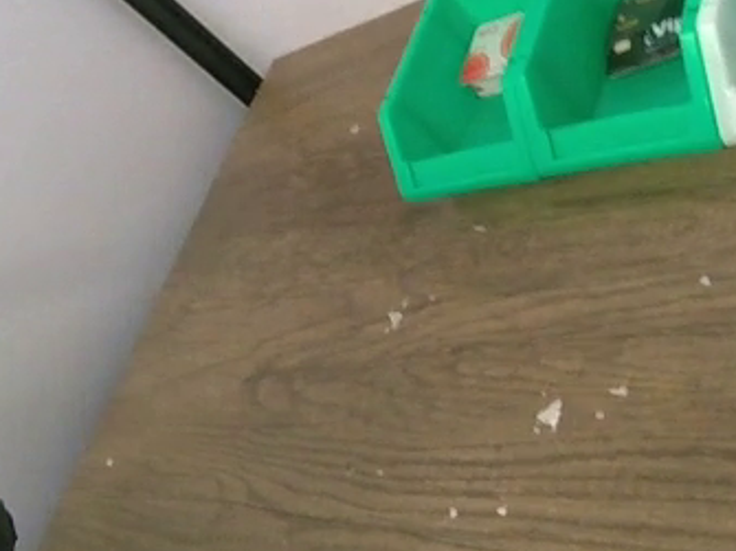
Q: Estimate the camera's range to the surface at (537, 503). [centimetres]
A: 45.5 cm.
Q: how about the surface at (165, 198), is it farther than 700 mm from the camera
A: Yes.
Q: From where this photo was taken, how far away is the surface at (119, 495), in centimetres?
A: 72.9 cm.
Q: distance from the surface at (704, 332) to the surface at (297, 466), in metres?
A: 0.292 m.
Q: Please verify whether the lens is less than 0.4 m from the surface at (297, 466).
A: No.
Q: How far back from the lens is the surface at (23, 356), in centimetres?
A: 83.9 cm.
